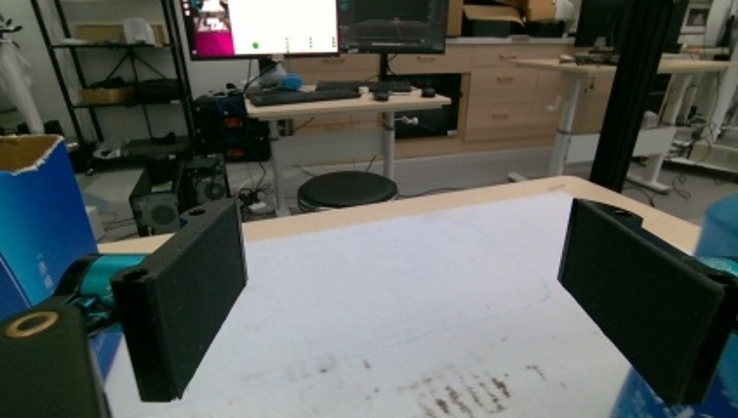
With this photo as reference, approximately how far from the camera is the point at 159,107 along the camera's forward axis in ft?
8.740

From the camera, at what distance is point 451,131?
275.8 cm

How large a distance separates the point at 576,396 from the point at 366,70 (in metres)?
2.361

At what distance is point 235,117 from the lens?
2.509 meters

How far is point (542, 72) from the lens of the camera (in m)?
2.713

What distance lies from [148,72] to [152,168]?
1.596m

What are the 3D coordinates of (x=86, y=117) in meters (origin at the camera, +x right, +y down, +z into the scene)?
(-1.954, -0.631, 2.586)

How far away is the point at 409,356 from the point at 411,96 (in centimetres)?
138.1

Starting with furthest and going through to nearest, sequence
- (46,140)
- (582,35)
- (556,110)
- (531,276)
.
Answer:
(556,110), (582,35), (531,276), (46,140)

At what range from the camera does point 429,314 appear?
32.7cm

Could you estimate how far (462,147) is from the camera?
2829 millimetres

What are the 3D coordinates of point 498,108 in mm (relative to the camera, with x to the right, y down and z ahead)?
(944, -730, 2751)

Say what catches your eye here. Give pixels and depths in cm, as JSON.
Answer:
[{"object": "bottle", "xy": [717, 235], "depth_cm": 14.6}, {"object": "box", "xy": [33, 216], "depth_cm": 20.3}]

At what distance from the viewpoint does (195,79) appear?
2.637 metres

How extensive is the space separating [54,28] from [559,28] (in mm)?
3355

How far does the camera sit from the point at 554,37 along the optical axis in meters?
2.681

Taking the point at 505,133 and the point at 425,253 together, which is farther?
the point at 505,133

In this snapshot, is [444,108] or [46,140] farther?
[444,108]
